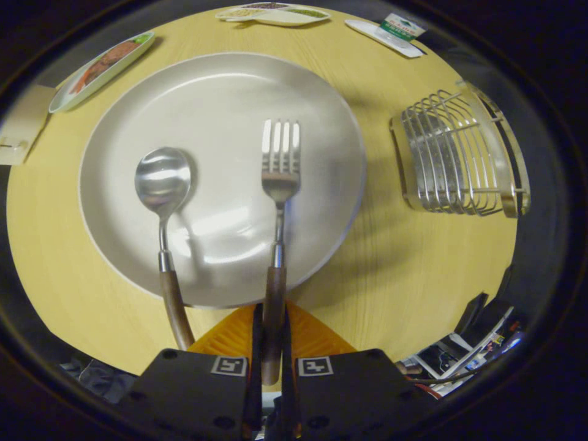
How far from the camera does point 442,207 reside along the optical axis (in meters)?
0.119

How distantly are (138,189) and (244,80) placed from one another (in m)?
0.124

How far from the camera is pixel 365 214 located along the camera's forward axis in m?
0.148

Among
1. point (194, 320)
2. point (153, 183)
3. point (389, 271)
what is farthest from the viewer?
point (389, 271)

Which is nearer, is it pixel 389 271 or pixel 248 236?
pixel 248 236

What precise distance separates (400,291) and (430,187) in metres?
0.108

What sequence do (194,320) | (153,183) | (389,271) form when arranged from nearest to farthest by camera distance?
(153,183) < (194,320) < (389,271)

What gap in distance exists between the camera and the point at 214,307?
0.330 ft

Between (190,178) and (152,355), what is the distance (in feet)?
0.709

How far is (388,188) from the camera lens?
0.151 m

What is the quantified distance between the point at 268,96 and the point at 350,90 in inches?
3.23

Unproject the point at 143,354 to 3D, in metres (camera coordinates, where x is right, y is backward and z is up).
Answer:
(-0.163, -0.122, -0.172)

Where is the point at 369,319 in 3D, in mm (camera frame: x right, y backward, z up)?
(70, -152, -101)

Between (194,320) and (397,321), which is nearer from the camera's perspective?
(194,320)

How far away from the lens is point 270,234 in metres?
0.126

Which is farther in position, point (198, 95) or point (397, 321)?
point (397, 321)

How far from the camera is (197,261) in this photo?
12.1 cm

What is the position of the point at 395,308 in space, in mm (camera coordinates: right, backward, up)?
(100, -157, -94)

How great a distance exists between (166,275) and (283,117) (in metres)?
0.141

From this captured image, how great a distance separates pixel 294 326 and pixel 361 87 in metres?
0.232

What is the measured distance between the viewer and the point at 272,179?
4.76 inches

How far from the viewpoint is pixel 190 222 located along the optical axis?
0.400 feet

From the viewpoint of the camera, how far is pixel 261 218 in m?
0.129
